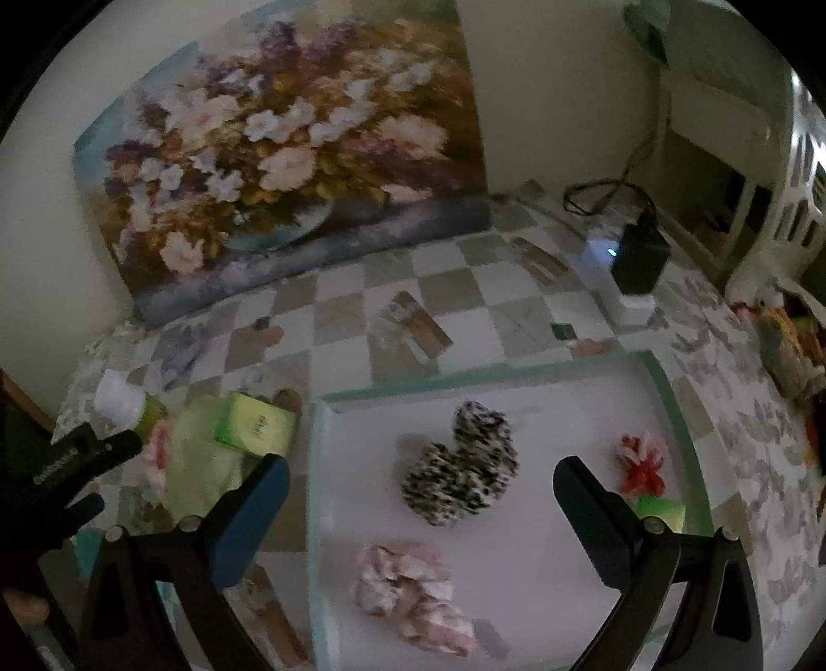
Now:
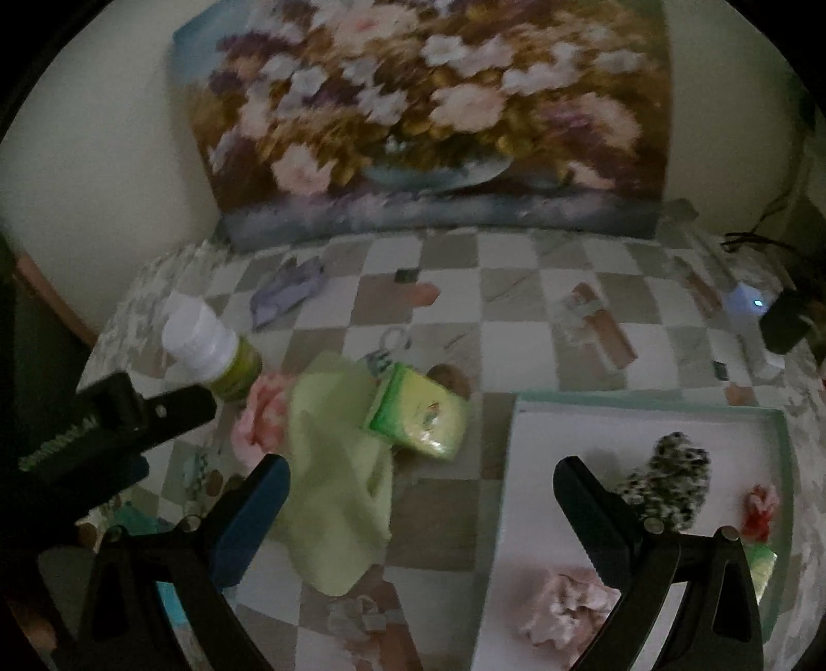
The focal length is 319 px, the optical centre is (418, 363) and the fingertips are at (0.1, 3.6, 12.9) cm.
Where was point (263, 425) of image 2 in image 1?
[162, 454]
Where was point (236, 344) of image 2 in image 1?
[143, 400]
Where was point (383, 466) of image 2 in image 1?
[233, 471]
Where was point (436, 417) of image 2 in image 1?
[264, 427]
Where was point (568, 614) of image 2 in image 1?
[388, 583]
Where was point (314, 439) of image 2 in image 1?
[188, 456]
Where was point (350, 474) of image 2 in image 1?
[212, 479]
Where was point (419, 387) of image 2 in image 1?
[249, 406]
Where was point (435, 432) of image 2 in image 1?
[265, 439]
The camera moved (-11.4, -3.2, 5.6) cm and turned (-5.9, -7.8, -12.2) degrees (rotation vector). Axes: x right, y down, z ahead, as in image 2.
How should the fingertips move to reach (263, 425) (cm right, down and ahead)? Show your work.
Same point in image 1: (162, 454)
Lens distortion: too large to triangulate
Depth by eye ≈ 20.3 cm
Right of the camera ≈ -11.0 cm
Down from the camera ≈ 4.4 cm
From the fingertips = (right, down, depth) − fingertips = (-11.0, 4.4, 20.3) − (0.1, 3.6, 12.9) = (-11.1, 0.8, 7.4) cm
Would the fingertips close on that exact spot? no
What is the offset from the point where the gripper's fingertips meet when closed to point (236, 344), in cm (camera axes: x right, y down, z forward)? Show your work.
Same point in image 1: (143, 400)
Lens distortion: too large to triangulate
Depth by eye ≈ 23.5 cm
Right of the camera ≈ -15.2 cm
Down from the camera ≈ -1.6 cm
From the fingertips = (right, down, depth) − fingertips = (-15.2, -1.6, 23.5) − (0.1, 3.6, 12.9) = (-15.3, -5.2, 10.6) cm
Would the fingertips close on that exact spot? no
